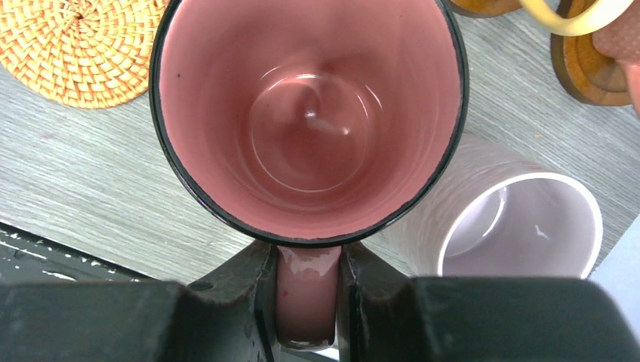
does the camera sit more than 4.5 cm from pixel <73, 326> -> nope
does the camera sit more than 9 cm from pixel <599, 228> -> yep
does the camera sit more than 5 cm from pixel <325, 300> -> yep
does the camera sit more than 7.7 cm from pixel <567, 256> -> yep
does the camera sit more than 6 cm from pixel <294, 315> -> yep
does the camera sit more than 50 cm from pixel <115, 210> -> nope
